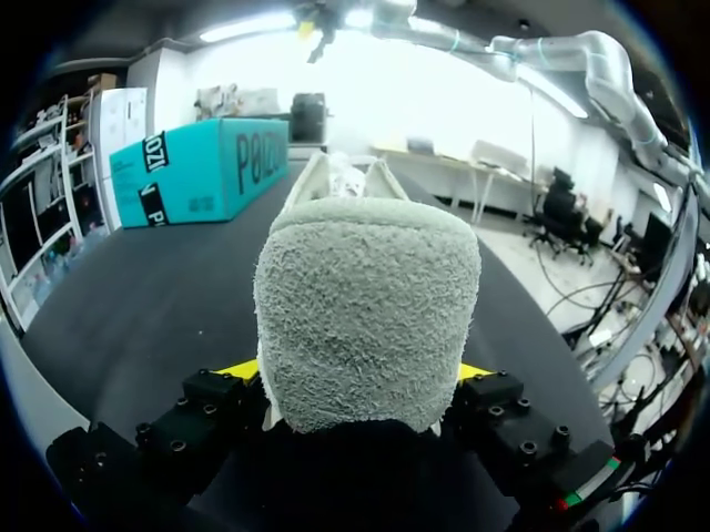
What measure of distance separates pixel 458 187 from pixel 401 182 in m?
2.906

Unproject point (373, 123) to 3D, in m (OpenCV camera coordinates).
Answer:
(0.225, -1.855, 2.501)

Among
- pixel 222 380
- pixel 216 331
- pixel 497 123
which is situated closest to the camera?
pixel 222 380

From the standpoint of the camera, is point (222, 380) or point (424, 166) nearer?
point (222, 380)

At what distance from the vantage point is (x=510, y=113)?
7.696 ft

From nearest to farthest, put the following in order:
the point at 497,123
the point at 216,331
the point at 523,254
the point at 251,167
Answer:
the point at 216,331 < the point at 251,167 < the point at 523,254 < the point at 497,123

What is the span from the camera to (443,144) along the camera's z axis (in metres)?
2.664

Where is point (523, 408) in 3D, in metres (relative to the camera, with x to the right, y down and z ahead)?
(0.055, 0.045, 0.053)

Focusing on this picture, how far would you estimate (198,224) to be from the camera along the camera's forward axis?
0.993 feet

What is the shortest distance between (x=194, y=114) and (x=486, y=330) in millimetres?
3892

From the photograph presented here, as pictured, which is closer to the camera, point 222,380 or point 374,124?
point 222,380

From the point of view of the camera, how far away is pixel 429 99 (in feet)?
7.618

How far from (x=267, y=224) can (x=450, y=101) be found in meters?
3.310

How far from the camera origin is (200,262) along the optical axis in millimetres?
220

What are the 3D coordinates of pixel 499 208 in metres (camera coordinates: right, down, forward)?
(2.313, -1.011, 3.144)

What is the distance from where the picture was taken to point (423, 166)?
9.424 ft

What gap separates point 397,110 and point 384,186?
3.080 m

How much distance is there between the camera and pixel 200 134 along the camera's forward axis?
0.746 feet

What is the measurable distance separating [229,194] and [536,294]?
2158 millimetres

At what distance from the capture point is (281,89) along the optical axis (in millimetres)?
2165

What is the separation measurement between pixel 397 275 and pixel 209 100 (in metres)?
3.743

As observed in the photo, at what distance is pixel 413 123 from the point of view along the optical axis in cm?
250.8

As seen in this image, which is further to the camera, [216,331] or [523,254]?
[523,254]
